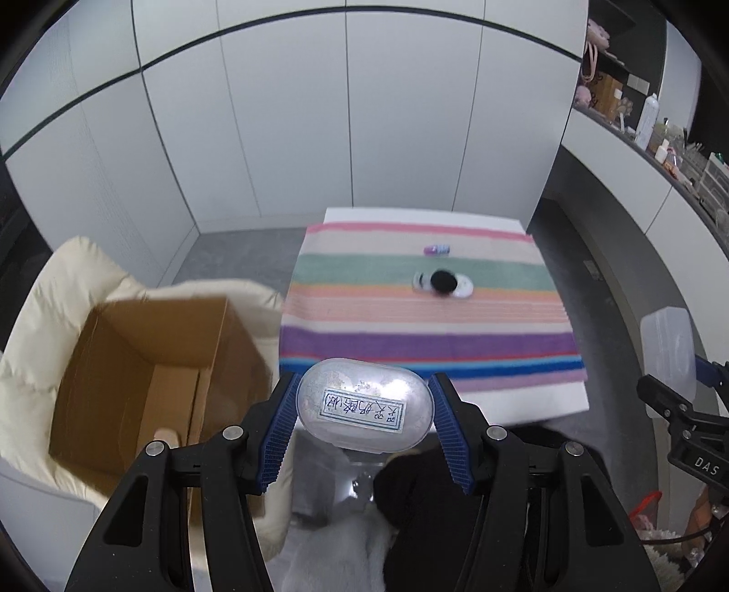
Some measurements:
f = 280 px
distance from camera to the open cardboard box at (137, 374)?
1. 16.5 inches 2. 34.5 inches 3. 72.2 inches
1. 16.5 inches
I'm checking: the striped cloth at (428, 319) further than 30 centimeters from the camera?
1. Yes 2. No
1. Yes
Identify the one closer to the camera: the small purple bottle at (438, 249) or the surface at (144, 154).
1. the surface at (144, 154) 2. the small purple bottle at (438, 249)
2. the small purple bottle at (438, 249)
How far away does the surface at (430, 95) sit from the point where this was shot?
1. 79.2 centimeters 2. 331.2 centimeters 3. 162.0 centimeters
1. 79.2 centimeters
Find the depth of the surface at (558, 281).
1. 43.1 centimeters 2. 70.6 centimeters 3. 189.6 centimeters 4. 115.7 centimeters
4. 115.7 centimeters
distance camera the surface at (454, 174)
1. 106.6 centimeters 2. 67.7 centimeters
1. 106.6 centimeters
